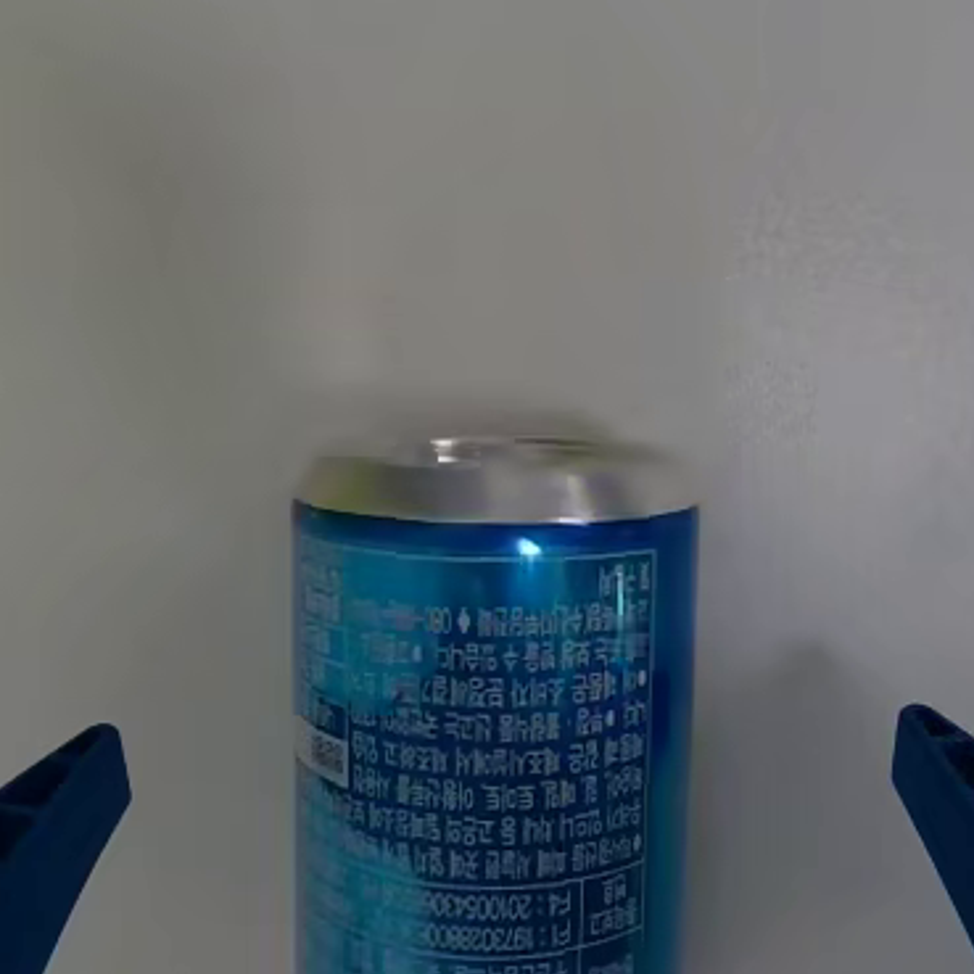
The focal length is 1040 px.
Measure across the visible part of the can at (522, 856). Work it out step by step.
Actual span ≈ 4.8 cm
Endpoints: (296, 856), (684, 856)
Span in the image = 684 - 296 = 388 px
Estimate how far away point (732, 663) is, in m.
0.158
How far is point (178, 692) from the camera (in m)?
0.166
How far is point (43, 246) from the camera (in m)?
0.162
